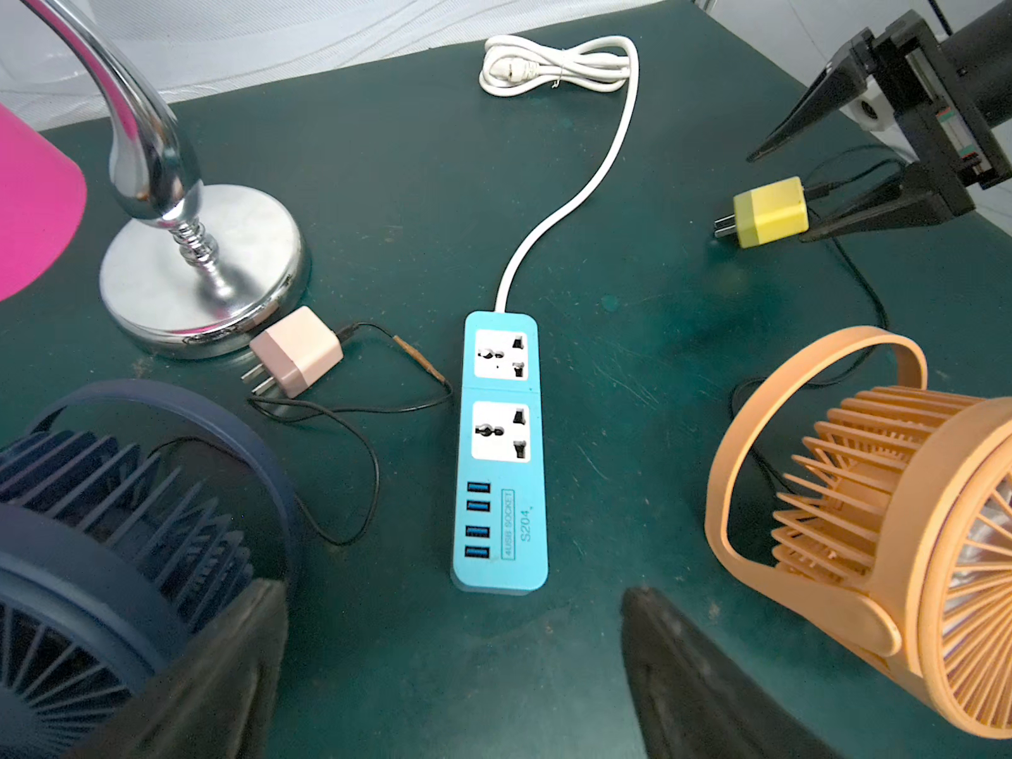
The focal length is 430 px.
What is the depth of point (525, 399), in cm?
25.2
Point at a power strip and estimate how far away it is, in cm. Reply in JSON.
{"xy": [500, 453], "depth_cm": 23.8}
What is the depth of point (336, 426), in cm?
27.4
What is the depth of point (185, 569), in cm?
16.3
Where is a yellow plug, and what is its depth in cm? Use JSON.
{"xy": [769, 211], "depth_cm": 31.5}
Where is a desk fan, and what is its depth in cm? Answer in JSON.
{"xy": [17, 591], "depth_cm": 12.1}
